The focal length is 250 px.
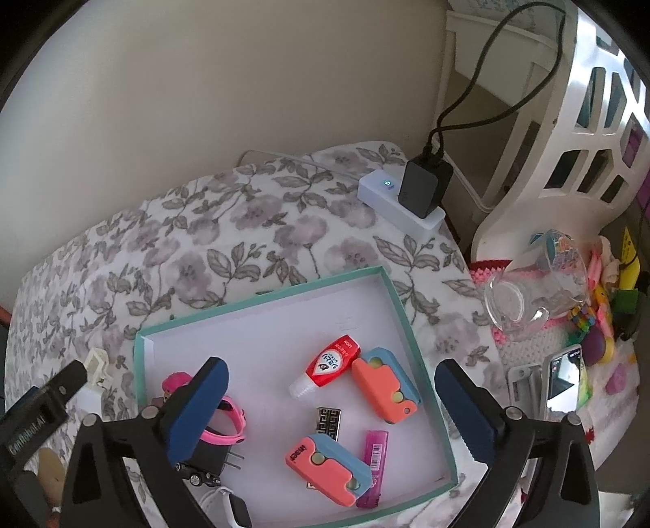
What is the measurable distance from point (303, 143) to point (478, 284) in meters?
0.369

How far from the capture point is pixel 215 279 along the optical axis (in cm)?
28.2

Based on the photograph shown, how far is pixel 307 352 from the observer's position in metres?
0.237

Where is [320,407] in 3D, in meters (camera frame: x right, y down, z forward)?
(-0.008, 0.112, 0.213)

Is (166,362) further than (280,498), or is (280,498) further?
(166,362)

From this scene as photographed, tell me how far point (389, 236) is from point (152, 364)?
0.330 metres

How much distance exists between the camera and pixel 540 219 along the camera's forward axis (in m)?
0.234

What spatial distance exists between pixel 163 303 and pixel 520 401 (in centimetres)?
44.7

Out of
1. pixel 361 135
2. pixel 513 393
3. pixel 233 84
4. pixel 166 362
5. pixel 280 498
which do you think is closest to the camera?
pixel 280 498

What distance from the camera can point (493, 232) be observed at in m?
0.249

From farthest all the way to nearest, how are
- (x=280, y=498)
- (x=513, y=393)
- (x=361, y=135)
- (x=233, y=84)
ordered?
(x=361, y=135) > (x=233, y=84) > (x=513, y=393) > (x=280, y=498)

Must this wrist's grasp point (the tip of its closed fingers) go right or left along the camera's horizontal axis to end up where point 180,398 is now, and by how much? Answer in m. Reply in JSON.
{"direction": "left", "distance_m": 0.054}

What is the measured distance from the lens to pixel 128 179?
345mm

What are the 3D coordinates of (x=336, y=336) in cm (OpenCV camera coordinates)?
(0.7, 4.9, 24.3)

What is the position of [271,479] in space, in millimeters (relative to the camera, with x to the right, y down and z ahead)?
(-55, 183, 180)

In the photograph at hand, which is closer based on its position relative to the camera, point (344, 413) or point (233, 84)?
point (344, 413)

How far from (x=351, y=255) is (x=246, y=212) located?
162 mm

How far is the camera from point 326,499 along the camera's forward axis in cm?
17.0

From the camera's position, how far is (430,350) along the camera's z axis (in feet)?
0.763

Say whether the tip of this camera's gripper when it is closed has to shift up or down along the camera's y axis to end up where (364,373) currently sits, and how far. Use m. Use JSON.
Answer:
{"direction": "down", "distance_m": 0.039}

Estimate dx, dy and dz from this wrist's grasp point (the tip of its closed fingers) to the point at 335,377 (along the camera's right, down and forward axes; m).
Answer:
(0.004, 0.044, 0.083)

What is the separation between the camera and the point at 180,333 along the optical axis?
24.8cm

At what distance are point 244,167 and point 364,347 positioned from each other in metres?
0.350

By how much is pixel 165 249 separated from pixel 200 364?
18.8 cm

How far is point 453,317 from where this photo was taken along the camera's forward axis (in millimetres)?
247

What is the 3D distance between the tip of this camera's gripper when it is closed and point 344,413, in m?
0.115

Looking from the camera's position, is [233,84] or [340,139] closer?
[233,84]
